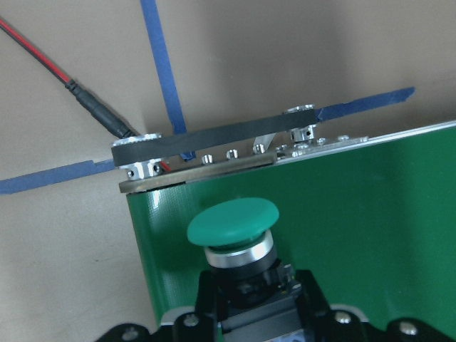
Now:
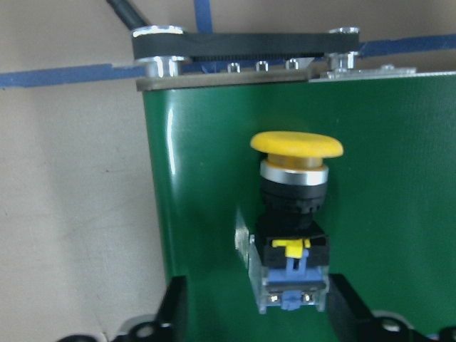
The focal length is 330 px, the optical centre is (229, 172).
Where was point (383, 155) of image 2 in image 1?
[354, 217]
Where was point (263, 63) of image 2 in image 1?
[232, 151]
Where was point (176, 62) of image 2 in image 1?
[154, 163]
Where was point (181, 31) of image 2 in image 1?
[155, 137]
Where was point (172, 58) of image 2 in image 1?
[150, 161]
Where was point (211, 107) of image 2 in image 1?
[190, 200]
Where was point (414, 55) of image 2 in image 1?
[366, 113]
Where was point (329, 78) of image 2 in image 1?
[292, 157]
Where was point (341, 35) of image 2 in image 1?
[298, 114]
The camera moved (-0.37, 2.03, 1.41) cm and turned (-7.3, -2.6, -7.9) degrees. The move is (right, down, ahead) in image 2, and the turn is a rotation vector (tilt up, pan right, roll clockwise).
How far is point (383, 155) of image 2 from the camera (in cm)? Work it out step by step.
In image 1: (354, 217)
Lens distortion: small
Without the rotation = (354, 217) rotated by (7.3, 2.6, 7.9) degrees = (365, 193)
Disparity in y = 193 - 155 = 38 px
Pixels from centre = 193 - 172 = 21 px
Depth = (focal length × move down - pixels from centre × move ahead) / disparity = (330 × 2.03 - 21 × 1.41) / 38 = (669.9 - 29.61) / 38 = 640.29 / 38 = 16.8 cm
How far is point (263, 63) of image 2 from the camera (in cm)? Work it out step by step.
In image 1: (232, 151)
Lens distortion: small
Without the rotation = (232, 151) rotated by (7.3, 2.6, 7.9) degrees = (253, 110)
Disparity in y = 110 - 63 = 47 px
Pixels from centre = 110 - 172 = -62 px
Depth = (focal length × move down - pixels from centre × move ahead) / disparity = (330 × 2.03 - (-62) × 1.41) / 47 = (669.9 - (-87.42)) / 47 = 757.32 / 47 = 16.1 cm
